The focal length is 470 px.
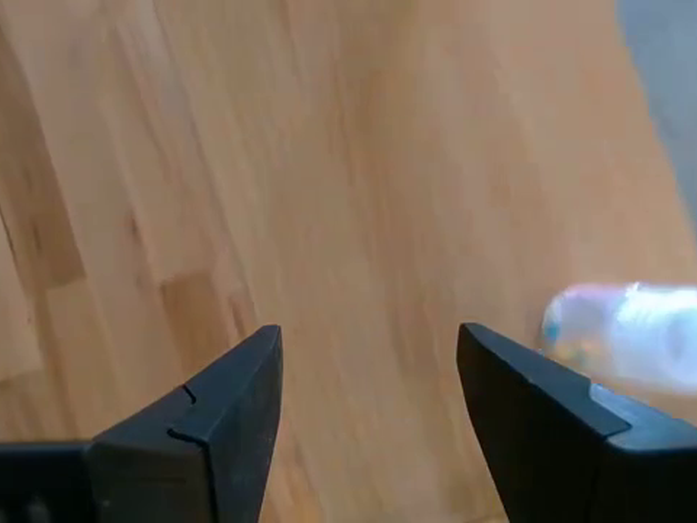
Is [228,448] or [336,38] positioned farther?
[336,38]

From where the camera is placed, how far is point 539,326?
202 millimetres

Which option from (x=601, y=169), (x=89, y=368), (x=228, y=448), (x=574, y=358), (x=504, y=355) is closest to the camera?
(x=228, y=448)

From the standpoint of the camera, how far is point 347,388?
19.2 centimetres

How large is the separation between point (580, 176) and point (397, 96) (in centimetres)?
8.8

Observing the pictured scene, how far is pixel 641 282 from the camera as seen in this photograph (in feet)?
0.686

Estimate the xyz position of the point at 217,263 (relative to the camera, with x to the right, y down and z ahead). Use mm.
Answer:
(-93, 2, 329)

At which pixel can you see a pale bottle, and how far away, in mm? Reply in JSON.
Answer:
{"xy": [645, 334], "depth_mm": 155}

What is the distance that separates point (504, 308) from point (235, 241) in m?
0.116

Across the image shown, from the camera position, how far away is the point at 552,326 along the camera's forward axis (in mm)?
197

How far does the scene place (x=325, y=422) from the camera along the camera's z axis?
191 mm

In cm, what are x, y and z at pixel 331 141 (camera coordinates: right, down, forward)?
(-0.7, -5.0, 19.7)

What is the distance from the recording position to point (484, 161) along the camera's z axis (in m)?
0.204

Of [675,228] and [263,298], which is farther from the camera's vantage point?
[675,228]

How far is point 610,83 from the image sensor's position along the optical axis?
214mm

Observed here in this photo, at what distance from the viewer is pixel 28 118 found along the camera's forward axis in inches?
12.57

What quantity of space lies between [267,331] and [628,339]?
12.8 cm

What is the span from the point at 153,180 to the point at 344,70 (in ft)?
0.618
